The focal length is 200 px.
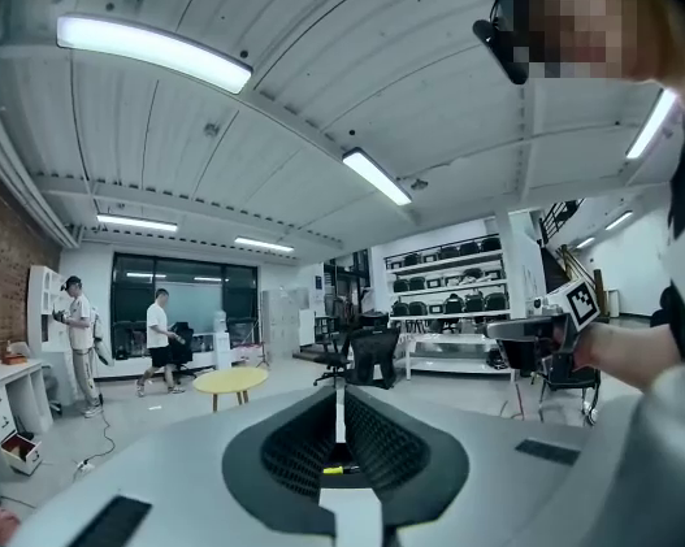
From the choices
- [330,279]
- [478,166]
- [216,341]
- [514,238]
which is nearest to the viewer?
[478,166]

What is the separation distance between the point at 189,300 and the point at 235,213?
2.595 meters

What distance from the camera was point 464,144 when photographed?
1.862 metres

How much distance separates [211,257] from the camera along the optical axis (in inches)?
168.41

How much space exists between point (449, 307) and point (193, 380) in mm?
4778

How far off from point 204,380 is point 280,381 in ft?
7.119

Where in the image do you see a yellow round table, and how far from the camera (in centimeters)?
(230, 380), 132.2 centimeters

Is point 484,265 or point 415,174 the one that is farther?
point 484,265

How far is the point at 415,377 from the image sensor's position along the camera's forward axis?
2.912 m

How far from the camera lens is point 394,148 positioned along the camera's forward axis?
2005 mm

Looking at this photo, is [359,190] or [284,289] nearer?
[359,190]

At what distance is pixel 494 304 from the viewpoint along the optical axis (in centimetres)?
248.7

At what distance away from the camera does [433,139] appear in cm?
183.7

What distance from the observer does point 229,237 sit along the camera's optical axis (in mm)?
3946

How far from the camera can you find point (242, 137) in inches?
64.41

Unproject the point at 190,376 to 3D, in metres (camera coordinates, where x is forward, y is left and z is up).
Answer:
(3.004, 3.046, -2.011)

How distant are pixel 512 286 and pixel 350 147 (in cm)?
298.6

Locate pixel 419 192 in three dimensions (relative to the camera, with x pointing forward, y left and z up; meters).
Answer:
(2.893, -1.200, 1.278)
